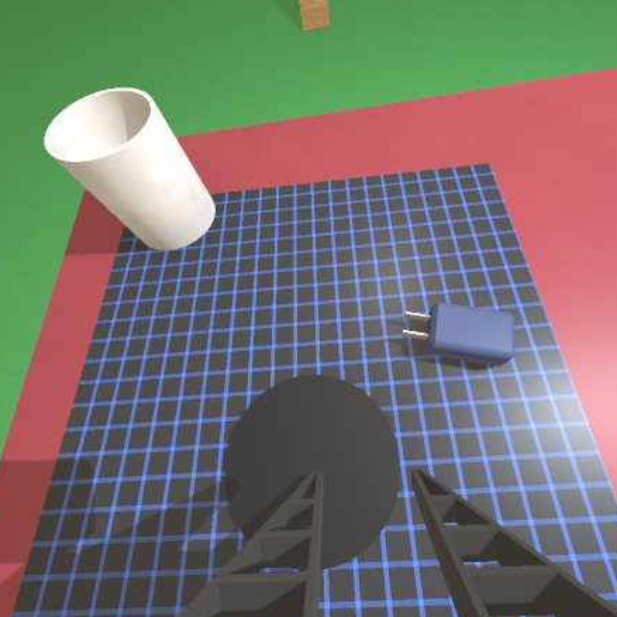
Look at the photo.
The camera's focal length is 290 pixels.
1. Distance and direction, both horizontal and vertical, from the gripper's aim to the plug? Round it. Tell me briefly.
Approximately 6 cm right and 4 cm up.
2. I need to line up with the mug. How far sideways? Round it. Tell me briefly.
13 cm left, roughly.
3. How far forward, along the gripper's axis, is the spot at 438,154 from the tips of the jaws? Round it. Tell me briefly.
About 18 cm.
